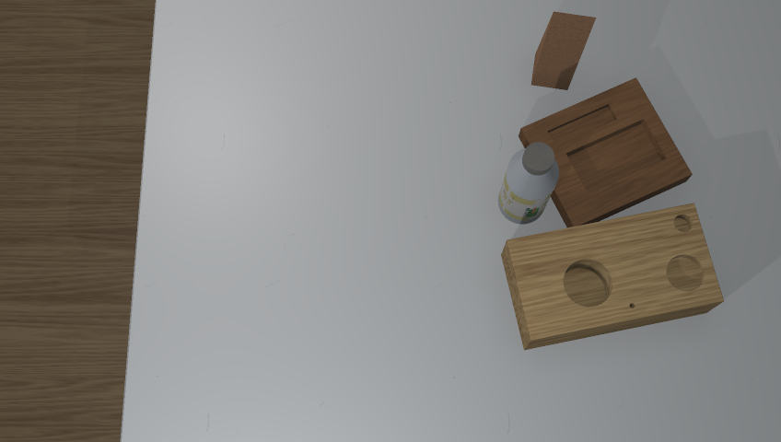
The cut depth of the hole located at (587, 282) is 3.9 cm.
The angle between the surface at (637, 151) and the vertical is 90°.
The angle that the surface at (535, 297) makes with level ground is 0°.
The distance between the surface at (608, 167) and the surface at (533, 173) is 16.8 cm.
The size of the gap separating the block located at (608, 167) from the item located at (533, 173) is 0.5 cm.
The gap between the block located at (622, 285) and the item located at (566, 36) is 17.4 cm.
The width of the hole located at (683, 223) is 1.9 cm.
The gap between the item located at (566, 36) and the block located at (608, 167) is 2.7 cm.
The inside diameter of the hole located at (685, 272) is 3.9 cm.
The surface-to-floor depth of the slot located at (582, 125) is 0.8 cm.
